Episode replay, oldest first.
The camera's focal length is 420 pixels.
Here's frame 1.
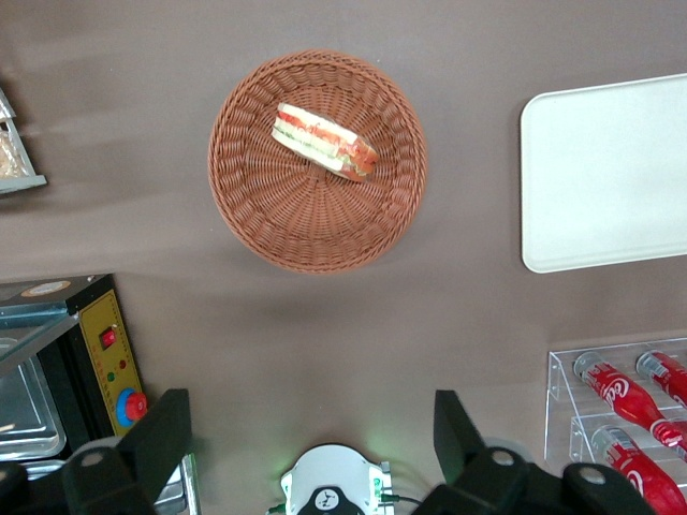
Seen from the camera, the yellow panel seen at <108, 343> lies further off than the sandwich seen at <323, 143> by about 13 cm.
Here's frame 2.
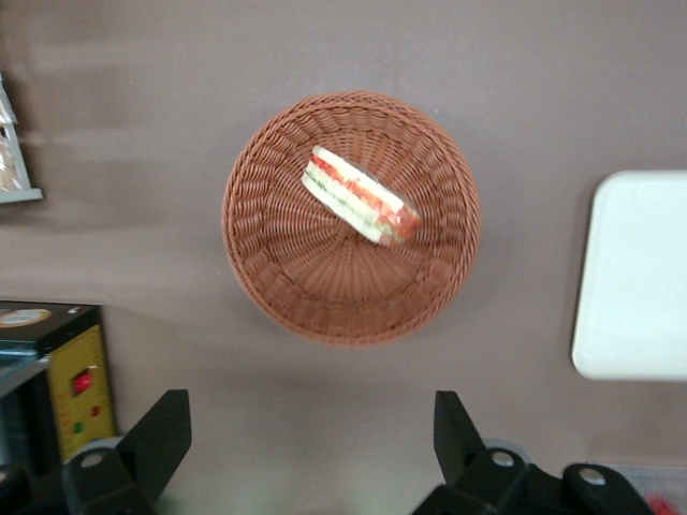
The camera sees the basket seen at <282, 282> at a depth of 53 cm.
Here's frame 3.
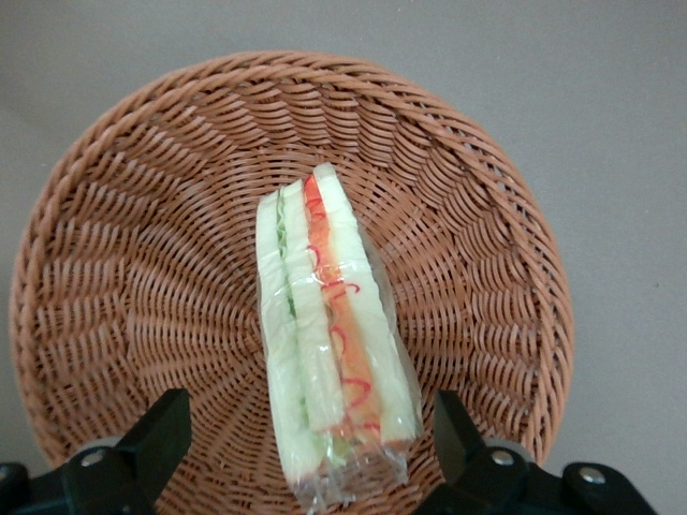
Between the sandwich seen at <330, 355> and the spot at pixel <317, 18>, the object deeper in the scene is the spot at pixel <317, 18>.
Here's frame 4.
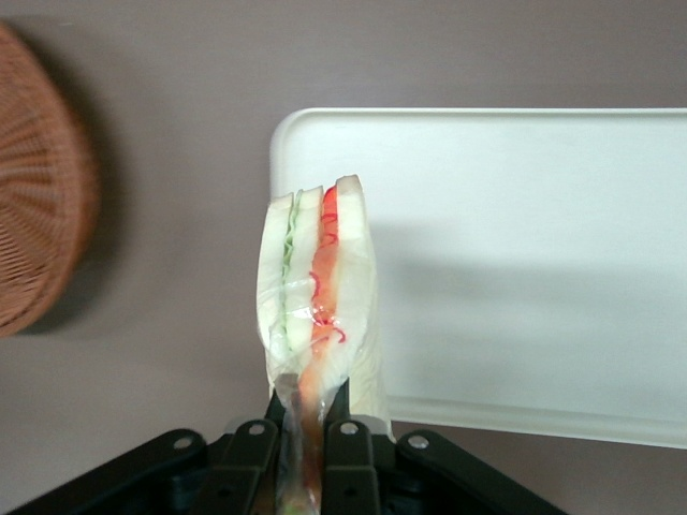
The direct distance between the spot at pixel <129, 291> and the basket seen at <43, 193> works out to 11 cm.
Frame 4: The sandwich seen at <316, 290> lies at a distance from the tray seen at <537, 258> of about 25 cm.
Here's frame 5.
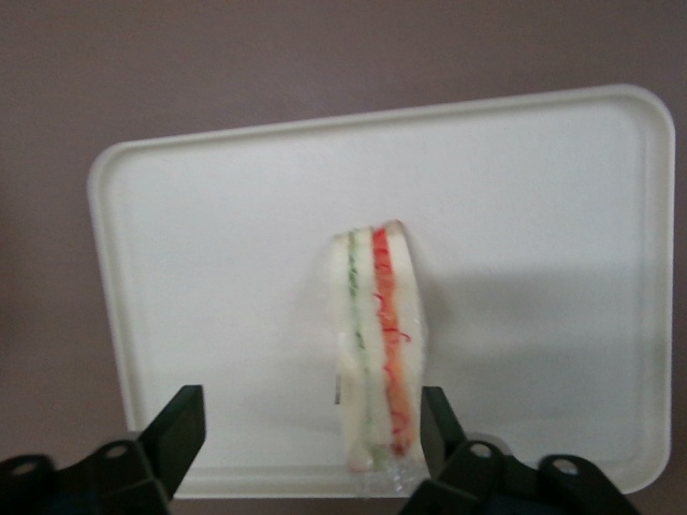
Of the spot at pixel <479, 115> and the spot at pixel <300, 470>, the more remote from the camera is the spot at pixel <300, 470>.
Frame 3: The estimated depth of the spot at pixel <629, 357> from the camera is 25 cm.
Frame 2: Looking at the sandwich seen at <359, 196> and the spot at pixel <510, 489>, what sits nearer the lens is the spot at pixel <510, 489>.
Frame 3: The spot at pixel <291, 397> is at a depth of 14 cm.
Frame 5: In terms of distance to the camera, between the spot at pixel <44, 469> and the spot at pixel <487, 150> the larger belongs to the spot at pixel <487, 150>.
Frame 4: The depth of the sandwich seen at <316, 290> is 15 cm.
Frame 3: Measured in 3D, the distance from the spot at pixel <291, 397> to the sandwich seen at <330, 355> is 2 cm.
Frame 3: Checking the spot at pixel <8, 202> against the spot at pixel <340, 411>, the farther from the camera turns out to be the spot at pixel <8, 202>.
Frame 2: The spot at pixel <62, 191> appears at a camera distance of 54 cm.
